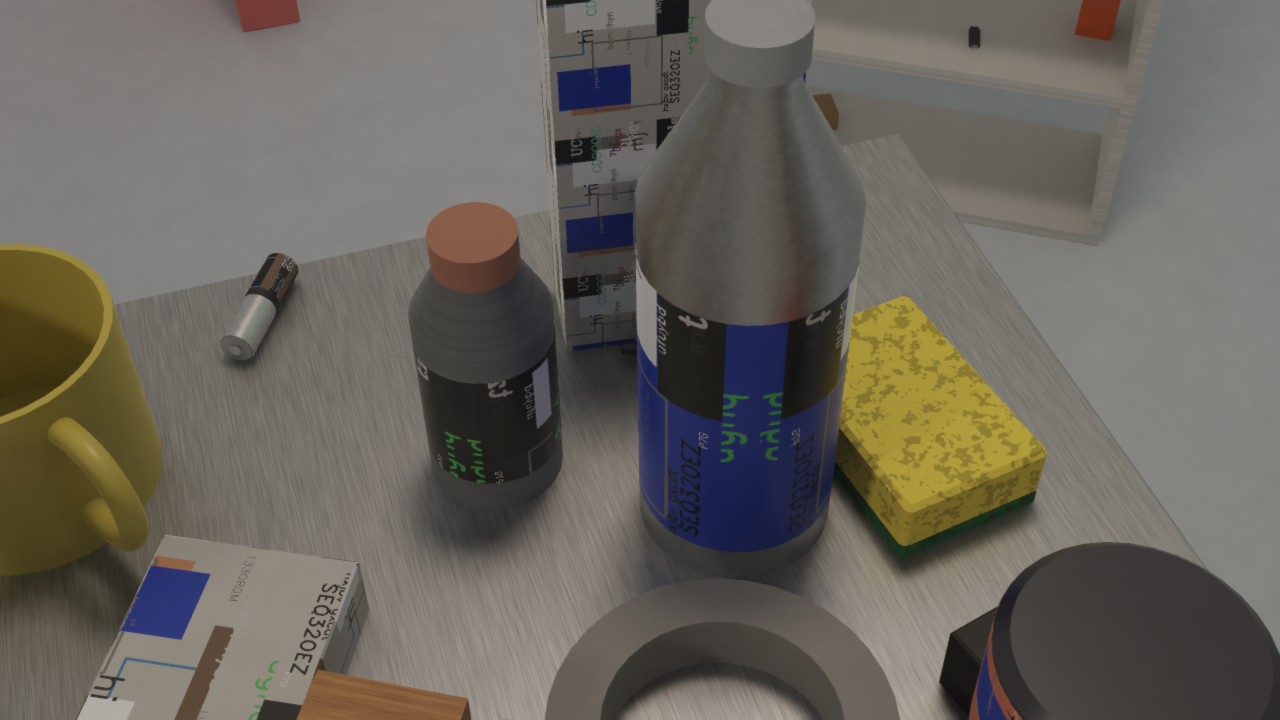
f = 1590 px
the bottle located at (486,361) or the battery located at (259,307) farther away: The battery.
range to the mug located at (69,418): 52.7 cm.
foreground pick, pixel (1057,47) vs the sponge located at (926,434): The sponge located at (926,434).
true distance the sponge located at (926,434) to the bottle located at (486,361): 16.1 cm.
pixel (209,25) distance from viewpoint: 245.9 cm.
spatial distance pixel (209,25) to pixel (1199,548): 163.8 cm.
